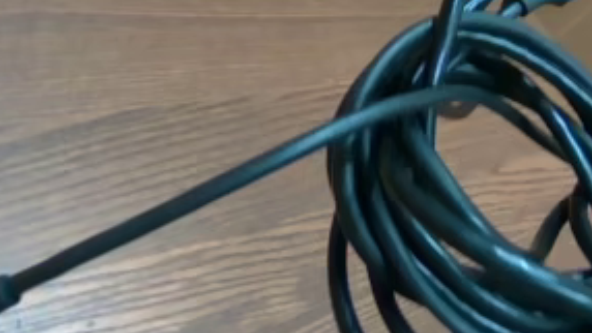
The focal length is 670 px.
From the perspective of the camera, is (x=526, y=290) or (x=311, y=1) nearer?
(x=526, y=290)

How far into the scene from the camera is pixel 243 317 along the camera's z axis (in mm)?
469

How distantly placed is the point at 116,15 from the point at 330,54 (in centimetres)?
20.6

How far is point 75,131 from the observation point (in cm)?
49.4

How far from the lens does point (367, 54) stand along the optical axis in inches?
27.18

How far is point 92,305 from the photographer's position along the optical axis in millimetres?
429

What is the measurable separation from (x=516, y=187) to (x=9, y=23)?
0.489 m

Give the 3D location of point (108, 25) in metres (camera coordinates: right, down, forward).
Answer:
(-0.153, -0.116, 0.562)

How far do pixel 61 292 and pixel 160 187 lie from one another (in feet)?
0.353

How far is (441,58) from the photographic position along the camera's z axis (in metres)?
0.150

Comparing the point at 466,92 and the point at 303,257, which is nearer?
the point at 466,92

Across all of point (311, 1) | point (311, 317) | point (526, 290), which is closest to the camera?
point (526, 290)

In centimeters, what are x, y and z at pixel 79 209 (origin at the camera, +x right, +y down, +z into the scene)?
(-14.5, 2.9, 46.1)

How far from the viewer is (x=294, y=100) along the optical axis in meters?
0.607

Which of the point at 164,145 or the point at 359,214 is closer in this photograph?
the point at 359,214

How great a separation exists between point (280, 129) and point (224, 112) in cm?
5.0

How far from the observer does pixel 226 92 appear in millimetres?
578

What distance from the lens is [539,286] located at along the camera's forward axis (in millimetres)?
135

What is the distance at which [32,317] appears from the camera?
0.409m

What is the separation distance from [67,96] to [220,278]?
0.177 meters

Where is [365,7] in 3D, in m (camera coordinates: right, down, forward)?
(0.077, -0.174, 0.736)

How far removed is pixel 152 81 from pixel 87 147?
0.087 m

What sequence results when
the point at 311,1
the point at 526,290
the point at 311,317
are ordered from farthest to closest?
the point at 311,1 → the point at 311,317 → the point at 526,290
